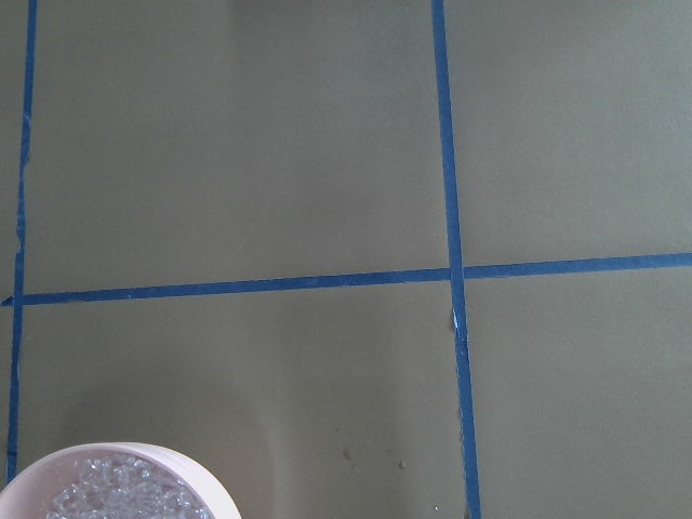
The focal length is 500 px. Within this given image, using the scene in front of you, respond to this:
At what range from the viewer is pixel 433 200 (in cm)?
42.1

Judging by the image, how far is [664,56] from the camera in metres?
0.41

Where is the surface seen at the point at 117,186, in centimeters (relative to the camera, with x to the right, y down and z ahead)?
(-21.5, -6.7, 46.7)

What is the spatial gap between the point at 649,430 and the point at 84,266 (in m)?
0.49

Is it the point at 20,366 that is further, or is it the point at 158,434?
the point at 20,366

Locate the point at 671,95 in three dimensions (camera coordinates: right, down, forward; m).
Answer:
(0.263, -0.131, 0.403)

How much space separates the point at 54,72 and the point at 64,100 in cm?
3.2

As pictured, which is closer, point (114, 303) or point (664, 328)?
point (664, 328)

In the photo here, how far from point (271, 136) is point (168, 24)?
15.9 cm

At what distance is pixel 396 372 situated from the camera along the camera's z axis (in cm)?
40.9

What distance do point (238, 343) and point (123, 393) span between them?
0.373ft

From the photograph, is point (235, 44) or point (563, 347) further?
point (235, 44)

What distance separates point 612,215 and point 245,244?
12.01 inches

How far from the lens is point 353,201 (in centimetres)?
43.2

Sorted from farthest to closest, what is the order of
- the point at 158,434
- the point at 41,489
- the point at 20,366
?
the point at 20,366 → the point at 158,434 → the point at 41,489

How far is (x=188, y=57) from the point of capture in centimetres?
47.2

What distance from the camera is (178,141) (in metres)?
0.46

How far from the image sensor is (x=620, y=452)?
0.38 metres

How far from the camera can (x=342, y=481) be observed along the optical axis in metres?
0.41

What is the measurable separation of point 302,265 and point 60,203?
245 millimetres

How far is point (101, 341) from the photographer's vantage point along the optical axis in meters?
0.45

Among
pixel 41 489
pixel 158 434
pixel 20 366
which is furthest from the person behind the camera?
pixel 20 366

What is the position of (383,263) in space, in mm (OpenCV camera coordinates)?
(30, 5, 421)
